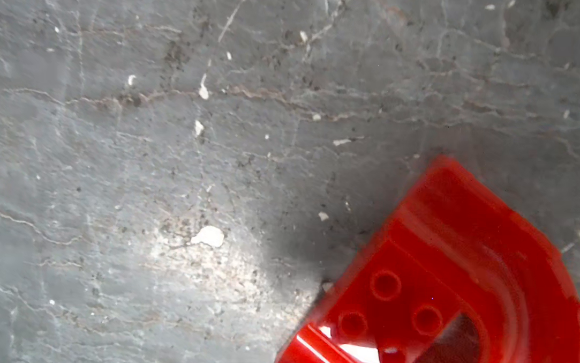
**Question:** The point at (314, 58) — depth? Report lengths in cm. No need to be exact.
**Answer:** approx. 12 centimeters

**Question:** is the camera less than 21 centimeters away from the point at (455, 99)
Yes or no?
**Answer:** yes

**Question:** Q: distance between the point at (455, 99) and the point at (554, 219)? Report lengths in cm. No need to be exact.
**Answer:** approx. 5 centimeters

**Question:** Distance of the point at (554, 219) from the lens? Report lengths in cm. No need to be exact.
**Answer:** approx. 12 centimeters

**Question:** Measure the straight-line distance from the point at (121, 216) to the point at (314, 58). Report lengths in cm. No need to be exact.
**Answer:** approx. 9 centimeters

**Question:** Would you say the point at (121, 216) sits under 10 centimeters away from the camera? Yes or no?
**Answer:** no

